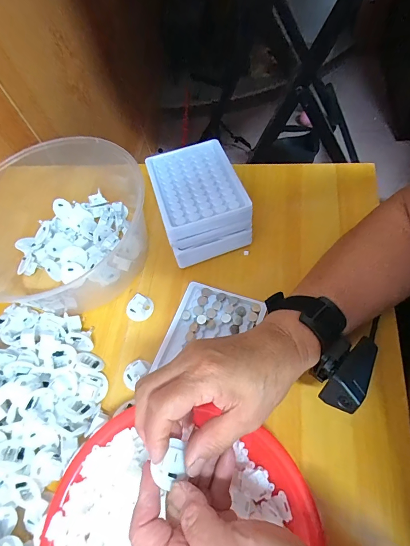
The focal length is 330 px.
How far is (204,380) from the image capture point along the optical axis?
0.726ft

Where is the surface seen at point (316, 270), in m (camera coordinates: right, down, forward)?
(0.108, -0.002, 0.314)

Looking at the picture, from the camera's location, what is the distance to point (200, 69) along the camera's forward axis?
3.825ft

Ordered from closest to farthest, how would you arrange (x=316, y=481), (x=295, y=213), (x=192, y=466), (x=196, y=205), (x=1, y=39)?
(x=192, y=466) → (x=316, y=481) → (x=196, y=205) → (x=295, y=213) → (x=1, y=39)

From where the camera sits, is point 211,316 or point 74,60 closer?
point 211,316

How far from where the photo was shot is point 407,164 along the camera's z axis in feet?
3.84

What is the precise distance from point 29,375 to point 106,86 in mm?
801

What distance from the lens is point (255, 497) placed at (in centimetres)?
28.6

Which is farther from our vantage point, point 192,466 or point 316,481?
point 316,481

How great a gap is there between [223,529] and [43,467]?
0.647 ft

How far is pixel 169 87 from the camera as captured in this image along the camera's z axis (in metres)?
1.26

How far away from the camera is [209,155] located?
41.5 centimetres

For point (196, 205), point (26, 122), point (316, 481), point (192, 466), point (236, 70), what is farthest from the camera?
point (236, 70)

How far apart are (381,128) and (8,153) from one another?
1219 mm

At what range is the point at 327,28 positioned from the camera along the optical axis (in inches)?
32.43

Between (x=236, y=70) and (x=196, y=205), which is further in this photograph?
(x=236, y=70)

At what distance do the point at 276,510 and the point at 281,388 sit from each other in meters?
0.12

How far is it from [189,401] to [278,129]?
1225mm

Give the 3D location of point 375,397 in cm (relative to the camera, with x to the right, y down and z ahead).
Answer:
(16.3, 11.9, 31.2)

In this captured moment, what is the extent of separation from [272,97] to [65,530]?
137.1cm

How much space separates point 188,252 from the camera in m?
0.39

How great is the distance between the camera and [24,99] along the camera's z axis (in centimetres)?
60.0

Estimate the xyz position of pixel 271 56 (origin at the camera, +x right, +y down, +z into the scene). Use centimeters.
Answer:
(20.6, -66.9, 100.8)
